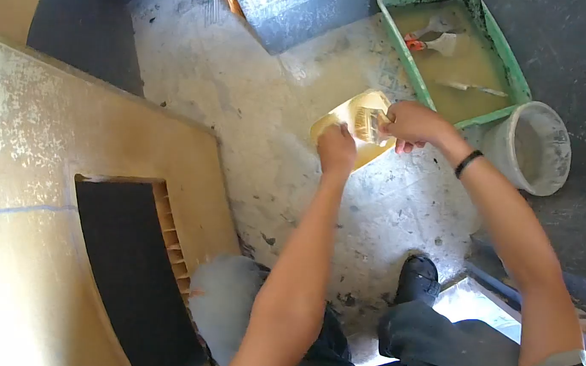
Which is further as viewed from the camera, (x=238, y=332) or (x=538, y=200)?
(x=538, y=200)

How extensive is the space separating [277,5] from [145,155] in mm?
408

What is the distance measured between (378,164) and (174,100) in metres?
0.62

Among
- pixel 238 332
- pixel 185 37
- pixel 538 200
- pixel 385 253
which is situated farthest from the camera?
pixel 185 37

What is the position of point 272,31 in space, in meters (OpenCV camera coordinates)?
(-0.057, -0.361, 0.555)

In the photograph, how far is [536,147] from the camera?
0.46 metres

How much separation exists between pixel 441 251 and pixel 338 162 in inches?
15.86

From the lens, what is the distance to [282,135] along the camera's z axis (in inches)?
26.21

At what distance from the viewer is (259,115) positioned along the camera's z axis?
678 mm

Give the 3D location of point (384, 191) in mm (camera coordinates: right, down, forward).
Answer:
(225, 23, 619)

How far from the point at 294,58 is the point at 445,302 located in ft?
2.57

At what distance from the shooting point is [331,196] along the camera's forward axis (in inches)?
15.64

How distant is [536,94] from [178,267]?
86.7cm

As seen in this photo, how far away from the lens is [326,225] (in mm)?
355

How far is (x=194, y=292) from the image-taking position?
0.30m

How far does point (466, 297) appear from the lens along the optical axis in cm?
54.6

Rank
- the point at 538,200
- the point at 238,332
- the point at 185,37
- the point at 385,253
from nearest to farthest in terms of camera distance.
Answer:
the point at 238,332 < the point at 538,200 < the point at 385,253 < the point at 185,37

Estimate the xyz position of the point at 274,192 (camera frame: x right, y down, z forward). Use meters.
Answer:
(-0.047, 0.025, 0.670)

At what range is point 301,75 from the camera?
25.90 inches

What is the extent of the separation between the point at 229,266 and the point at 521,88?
73.7 centimetres

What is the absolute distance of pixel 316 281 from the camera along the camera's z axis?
296 millimetres
